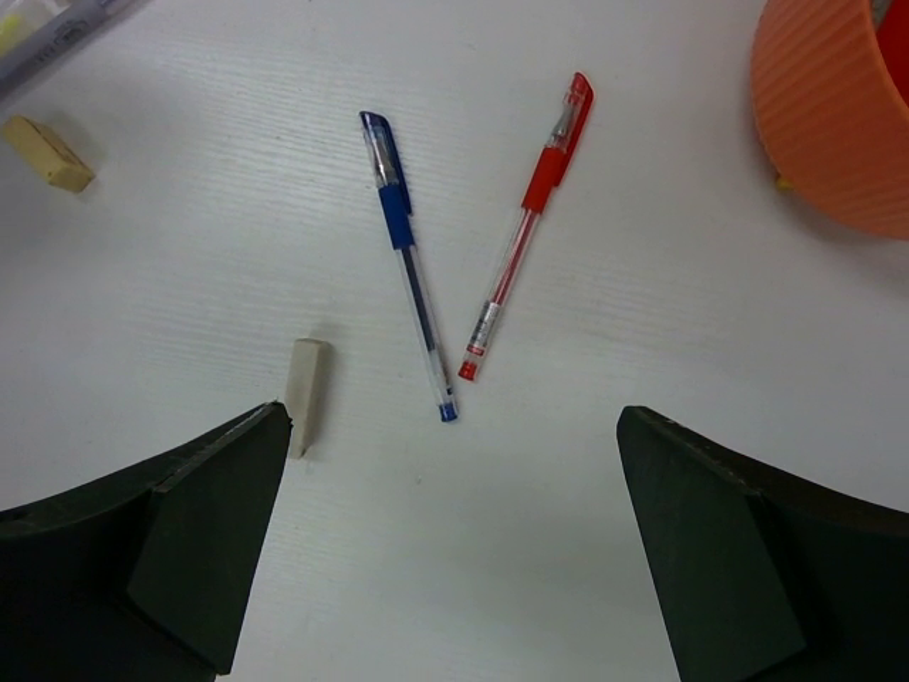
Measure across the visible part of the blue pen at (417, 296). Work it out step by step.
True size ≈ 14.6 cm
Edge pixels: (374, 114), (447, 420)
Size in the image = √((447 − 374)² + (420 − 114)²) = 315 px
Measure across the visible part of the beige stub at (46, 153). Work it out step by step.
True size ≈ 1.9 cm
Edge pixels: (33, 168), (61, 139)
Size in the image = √((61 − 33)² + (168 − 139)²) = 40 px
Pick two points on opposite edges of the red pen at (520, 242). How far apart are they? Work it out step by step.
True size ≈ 14.8 cm
Edge pixels: (465, 379), (587, 80)
Size in the image = √((587 − 465)² + (379 − 80)²) = 323 px
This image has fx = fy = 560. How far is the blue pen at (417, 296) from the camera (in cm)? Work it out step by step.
Distance = focal length × true size ÷ size in the image = 560 × 14.6 ÷ 315 = 26.0 cm
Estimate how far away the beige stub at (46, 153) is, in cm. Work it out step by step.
Distance = focal length × true size ÷ size in the image = 560 × 1.9 ÷ 40 = 26.6 cm
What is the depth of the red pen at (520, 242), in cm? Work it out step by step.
Distance = focal length × true size ÷ size in the image = 560 × 14.8 ÷ 323 = 25.7 cm
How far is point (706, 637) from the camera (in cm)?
9.7
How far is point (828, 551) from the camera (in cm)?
6.5
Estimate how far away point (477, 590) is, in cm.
27.2
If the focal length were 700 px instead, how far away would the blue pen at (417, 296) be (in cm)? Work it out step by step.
Distance = focal length × true size ÷ size in the image = 700 × 14.6 ÷ 315 = 32.4 cm
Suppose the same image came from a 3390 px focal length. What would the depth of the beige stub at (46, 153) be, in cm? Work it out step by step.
Distance = focal length × true size ÷ size in the image = 3390 × 1.9 ÷ 40 = 161.0 cm
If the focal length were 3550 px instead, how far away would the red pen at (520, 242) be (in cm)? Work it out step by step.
Distance = focal length × true size ÷ size in the image = 3550 × 14.8 ÷ 323 = 162.7 cm
